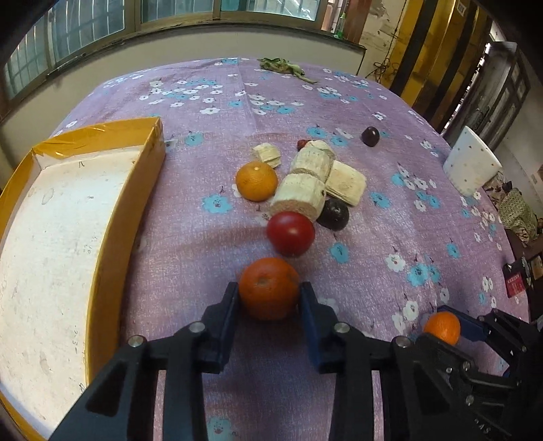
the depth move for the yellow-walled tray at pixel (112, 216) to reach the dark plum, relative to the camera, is farther
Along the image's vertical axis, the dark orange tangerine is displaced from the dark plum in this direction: down.
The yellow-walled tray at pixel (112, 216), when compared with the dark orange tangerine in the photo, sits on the left.
